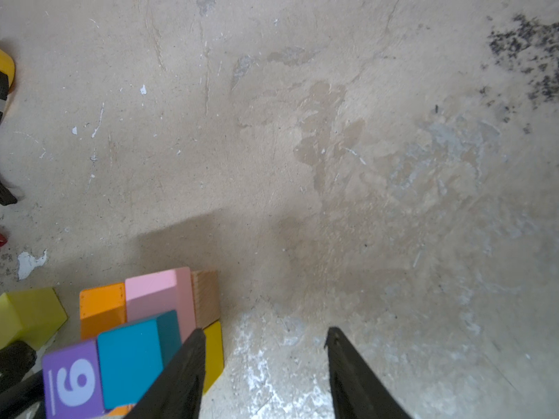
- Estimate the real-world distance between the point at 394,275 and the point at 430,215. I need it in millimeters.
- Roughly 39 millimeters.
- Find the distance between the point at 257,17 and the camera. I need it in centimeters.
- Roughly 18.6 centimeters.
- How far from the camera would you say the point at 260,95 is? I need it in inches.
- About 6.8 inches from the camera.
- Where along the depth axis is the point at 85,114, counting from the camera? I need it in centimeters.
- The point at 85,114 sits about 19.7 centimeters away.
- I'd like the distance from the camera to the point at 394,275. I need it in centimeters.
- 14.2 centimeters or so.
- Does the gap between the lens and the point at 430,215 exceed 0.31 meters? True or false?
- false
